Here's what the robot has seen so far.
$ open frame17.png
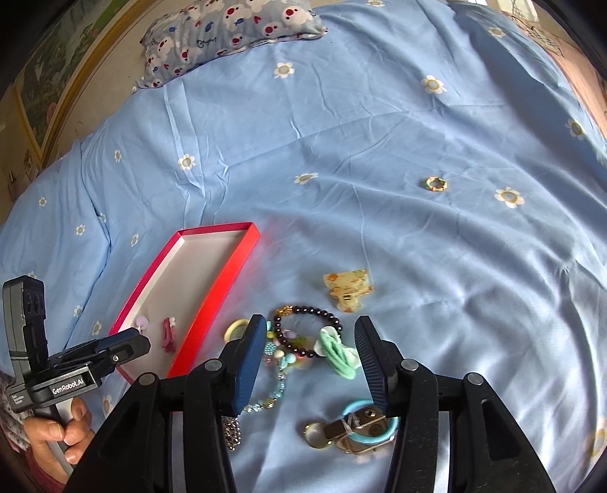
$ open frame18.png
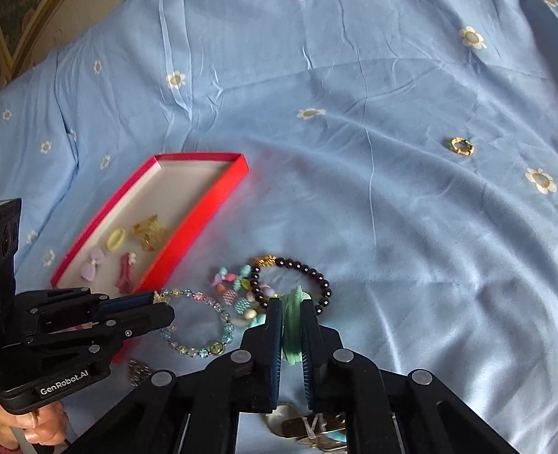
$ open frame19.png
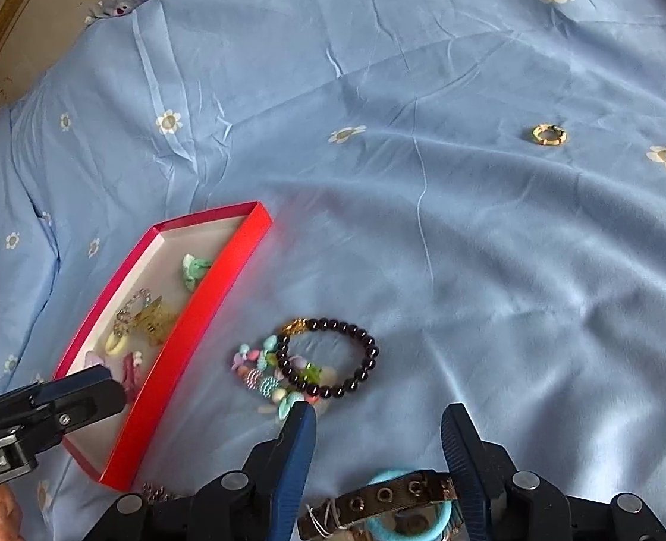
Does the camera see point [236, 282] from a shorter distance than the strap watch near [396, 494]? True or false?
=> false
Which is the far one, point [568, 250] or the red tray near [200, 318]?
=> red tray near [200, 318]
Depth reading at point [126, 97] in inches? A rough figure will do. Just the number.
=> 21
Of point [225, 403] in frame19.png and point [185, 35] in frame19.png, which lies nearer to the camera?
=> point [225, 403] in frame19.png
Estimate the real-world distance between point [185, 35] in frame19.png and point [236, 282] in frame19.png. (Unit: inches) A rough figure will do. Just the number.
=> 18
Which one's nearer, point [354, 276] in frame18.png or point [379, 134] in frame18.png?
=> point [354, 276] in frame18.png
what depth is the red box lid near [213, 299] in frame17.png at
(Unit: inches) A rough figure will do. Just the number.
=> 10
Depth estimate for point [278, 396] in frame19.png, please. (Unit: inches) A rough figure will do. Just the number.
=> 8
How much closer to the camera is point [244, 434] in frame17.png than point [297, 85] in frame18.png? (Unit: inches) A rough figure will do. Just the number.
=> 10
